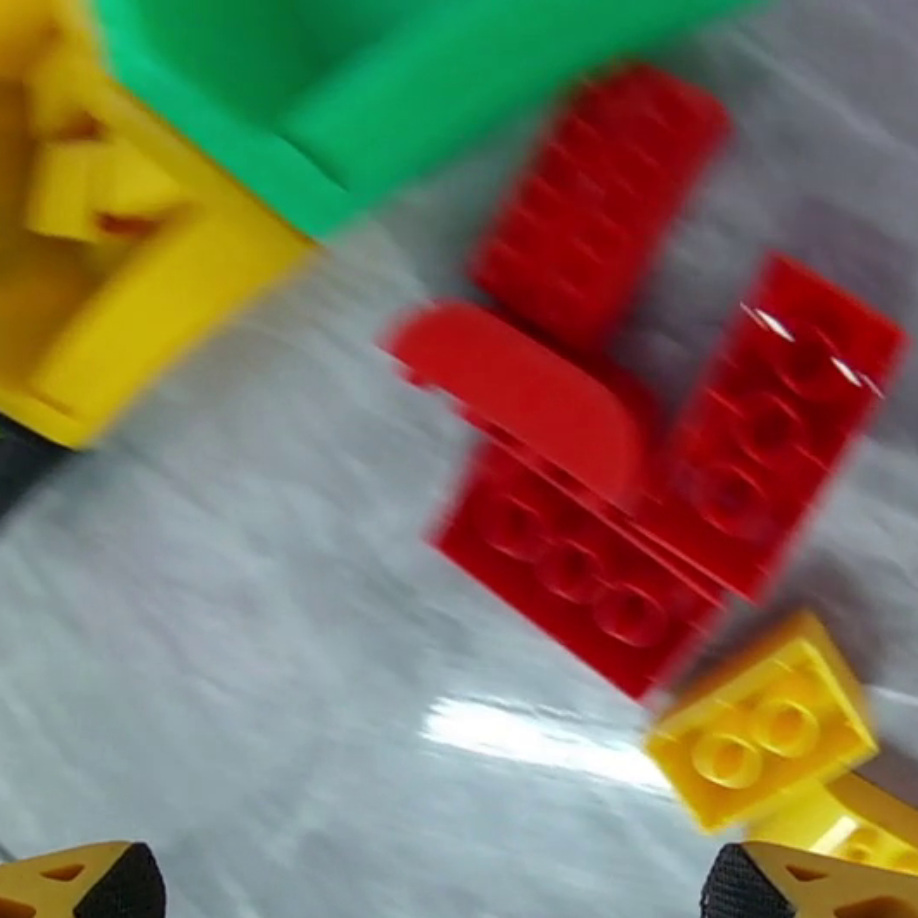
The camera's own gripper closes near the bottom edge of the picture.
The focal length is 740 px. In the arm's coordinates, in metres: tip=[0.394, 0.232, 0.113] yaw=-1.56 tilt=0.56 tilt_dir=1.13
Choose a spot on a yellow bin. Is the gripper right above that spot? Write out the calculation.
Yellow bin: pixel (56, 183)
Going straight down, the gripper lands at: (616, 674)
Offset right in the picture ≈ -0.172 m
Offset up in the picture ≈ 0.132 m
Picture right, in the arm's axes = (cos(yaw), sin(yaw)) = (cos(-1.56), sin(-1.56)) = (0.011, -1.000)
Picture up, in the arm's axes = (-sin(yaw), cos(yaw)) = (1.000, 0.011)
Move = offset right · picture right + offset up · picture up = -0.172 · (0.011, -1.000) + 0.132 · (1.000, 0.011) = (0.130, 0.173) m
Goal = tip + move = (0.394, 0.232) + (0.130, 0.173) = (0.524, 0.405) m
Length of the move = √(0.130² + 0.173²) = 0.216 m
Lined up (within 0.02 m)? 0.216 ≥ 0.02, so no
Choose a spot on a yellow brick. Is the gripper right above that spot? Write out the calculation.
Yellow brick: pixel (770, 727)
Going straight down, the gripper lands at: (616, 674)
Offset right in the picture ≈ 0.037 m
Offset up in the picture ≈ -0.007 m
Picture right, in the arm's axes = (cos(yaw), sin(yaw)) = (cos(-1.56), sin(-1.56)) = (0.011, -1.000)
Picture up, in the arm's axes = (-sin(yaw), cos(yaw)) = (1.000, 0.011)
Move = offset right · picture right + offset up · picture up = 0.037 · (0.011, -1.000) + (-0.007) · (1.000, 0.011) = (-0.007, -0.037) m
Goal = tip + move = (0.394, 0.232) + (-0.007, -0.037) = (0.387, 0.195) m
Length of the move = √((-0.007)² + (-0.037)²) = 0.038 m
Lined up (within 0.02 m)? 0.038 ≥ 0.02, so no
